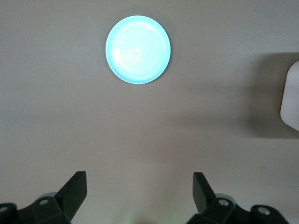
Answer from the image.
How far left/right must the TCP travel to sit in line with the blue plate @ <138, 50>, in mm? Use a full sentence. The horizontal offset in the image from the tool tip to the blue plate @ <138, 50> is 27 mm to the left.
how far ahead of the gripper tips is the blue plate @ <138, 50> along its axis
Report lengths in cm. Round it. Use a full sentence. In the pointing direction, the distance still to close between the jaws and the blue plate @ <138, 50> is 38 cm.
